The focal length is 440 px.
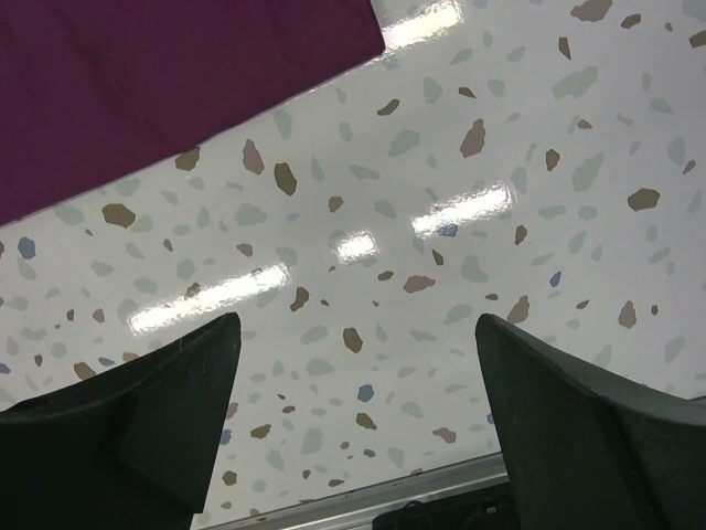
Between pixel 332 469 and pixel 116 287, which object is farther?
pixel 332 469

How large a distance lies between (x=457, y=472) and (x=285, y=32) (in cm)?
33.5

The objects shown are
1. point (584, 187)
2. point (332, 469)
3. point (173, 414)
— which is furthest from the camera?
point (332, 469)

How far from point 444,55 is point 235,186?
145mm

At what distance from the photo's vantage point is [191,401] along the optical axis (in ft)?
0.348

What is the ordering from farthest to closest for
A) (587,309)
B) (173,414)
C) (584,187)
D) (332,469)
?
(332,469)
(587,309)
(584,187)
(173,414)

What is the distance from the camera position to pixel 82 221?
279mm

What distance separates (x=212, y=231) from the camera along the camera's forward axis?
28.0cm

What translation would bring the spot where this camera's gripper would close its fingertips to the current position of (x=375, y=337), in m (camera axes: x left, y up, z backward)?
(-0.011, -0.028, -0.155)

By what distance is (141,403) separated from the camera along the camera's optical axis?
3.25 inches

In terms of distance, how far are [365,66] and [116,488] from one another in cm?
23.4

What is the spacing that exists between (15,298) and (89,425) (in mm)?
307

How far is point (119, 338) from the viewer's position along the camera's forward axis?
30.9 cm

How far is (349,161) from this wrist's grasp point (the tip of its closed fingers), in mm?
142

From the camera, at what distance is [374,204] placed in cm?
27.2

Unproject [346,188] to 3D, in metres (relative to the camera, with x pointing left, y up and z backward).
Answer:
(0.009, 0.052, -0.269)

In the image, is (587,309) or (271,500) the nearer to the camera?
(587,309)

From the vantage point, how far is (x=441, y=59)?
0.795 ft

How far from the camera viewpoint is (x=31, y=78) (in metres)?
0.244

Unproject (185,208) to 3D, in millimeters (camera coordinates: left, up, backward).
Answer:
(112, 41, -275)

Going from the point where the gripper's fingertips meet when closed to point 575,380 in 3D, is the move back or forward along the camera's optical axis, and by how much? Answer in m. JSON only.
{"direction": "back", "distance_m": 0.063}

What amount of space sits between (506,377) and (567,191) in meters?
0.189

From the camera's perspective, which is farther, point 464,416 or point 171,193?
point 464,416

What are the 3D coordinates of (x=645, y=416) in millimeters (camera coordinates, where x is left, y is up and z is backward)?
(-41, -21, -62)

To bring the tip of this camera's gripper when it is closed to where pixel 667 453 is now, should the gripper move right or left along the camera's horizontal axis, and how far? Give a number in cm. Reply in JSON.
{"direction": "right", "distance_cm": 4.2}

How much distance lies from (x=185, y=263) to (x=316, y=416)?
0.148 meters

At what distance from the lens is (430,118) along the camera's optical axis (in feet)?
0.832
